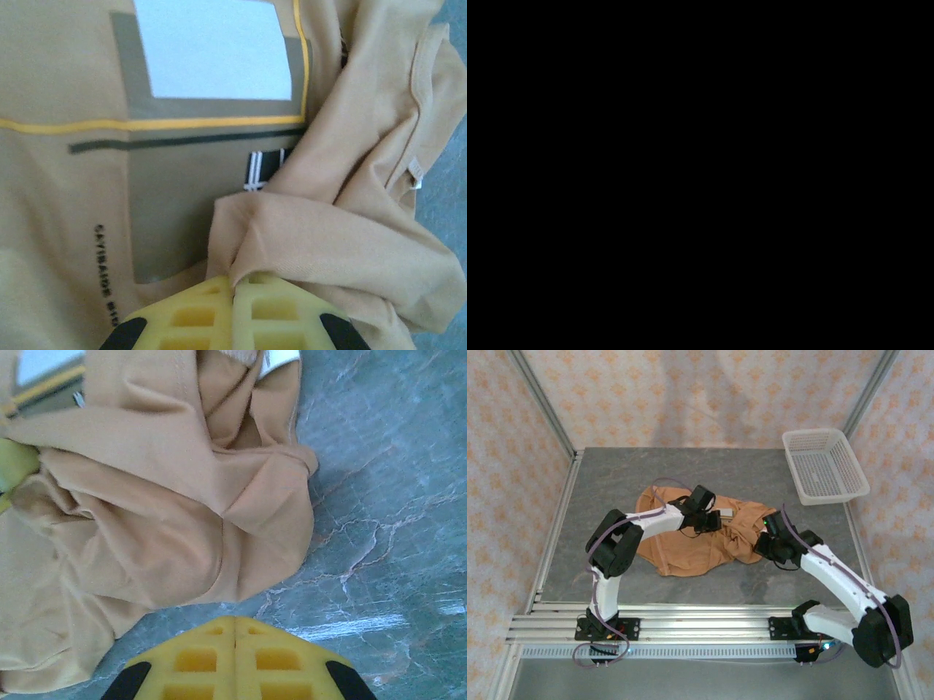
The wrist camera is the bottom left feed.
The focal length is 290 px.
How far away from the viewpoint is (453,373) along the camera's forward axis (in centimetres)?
14.0

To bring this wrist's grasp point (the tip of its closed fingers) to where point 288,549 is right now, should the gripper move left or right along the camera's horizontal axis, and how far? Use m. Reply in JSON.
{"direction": "right", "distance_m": 0.028}

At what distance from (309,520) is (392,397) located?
0.079 meters

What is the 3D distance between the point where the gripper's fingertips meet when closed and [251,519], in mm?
61

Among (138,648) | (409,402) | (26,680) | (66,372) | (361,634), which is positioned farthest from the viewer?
(26,680)

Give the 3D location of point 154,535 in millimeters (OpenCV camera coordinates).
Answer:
(-44, 7, 152)

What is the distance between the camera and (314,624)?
0.584 ft

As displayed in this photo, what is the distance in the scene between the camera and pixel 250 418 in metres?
0.171

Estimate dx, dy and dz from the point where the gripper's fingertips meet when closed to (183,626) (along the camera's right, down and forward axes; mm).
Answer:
(-40, 42, 117)

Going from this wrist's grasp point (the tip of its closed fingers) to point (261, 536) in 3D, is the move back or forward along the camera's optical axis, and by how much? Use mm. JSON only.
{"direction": "forward", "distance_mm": 59}

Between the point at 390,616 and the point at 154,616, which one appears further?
the point at 154,616

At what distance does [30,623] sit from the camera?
0.835 ft

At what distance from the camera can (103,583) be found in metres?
0.167

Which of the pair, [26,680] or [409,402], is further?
[26,680]

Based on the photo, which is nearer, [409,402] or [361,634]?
[409,402]

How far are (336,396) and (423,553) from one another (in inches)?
3.89

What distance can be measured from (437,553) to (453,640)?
4.9cm

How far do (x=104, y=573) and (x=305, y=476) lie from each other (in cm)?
12.6

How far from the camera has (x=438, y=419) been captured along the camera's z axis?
144 mm

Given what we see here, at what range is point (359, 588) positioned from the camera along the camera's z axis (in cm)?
16.7

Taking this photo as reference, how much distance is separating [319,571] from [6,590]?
0.290 meters

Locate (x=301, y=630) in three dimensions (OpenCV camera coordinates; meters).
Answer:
(0.041, 0.069, 0.182)

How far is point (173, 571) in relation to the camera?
0.502 ft

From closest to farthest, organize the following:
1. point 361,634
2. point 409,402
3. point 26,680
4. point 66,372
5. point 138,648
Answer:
point 409,402
point 361,634
point 66,372
point 138,648
point 26,680

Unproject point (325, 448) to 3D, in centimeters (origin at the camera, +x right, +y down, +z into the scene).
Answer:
(5.1, -4.2, 16.4)

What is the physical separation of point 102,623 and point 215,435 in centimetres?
15.4

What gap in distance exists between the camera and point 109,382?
0.172 meters
